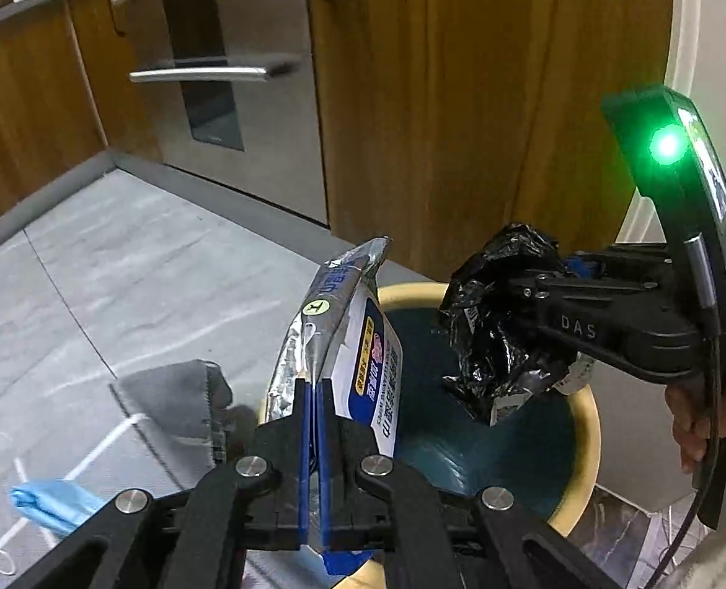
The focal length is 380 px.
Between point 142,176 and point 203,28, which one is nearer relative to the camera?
point 203,28

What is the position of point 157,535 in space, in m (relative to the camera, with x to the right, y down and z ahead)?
(-0.039, 0.049, 0.057)

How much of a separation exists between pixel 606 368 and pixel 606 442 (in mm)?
129

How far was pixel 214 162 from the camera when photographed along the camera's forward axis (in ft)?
2.500

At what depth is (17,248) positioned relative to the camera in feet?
2.824

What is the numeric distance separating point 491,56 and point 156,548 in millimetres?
448

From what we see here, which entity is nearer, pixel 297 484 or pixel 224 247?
pixel 297 484

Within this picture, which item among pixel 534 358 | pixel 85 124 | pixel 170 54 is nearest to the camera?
pixel 534 358

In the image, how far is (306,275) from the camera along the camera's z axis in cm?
74.9

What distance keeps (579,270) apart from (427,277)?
1.334 feet

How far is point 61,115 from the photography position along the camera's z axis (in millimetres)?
898

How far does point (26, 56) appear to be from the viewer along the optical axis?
67.3cm

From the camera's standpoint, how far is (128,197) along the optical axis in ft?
3.337

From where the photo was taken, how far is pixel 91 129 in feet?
3.368

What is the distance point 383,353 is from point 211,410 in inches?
11.35

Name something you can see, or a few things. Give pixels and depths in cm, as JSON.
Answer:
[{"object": "grey cloth", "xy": [184, 395], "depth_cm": 36.5}, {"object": "oven", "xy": [227, 54], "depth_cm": 53.5}, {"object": "round bin", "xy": [584, 451], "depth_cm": 23.5}]

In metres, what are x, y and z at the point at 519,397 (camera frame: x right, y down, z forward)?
(0.080, 0.050, 0.176)

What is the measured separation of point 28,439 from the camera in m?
0.446
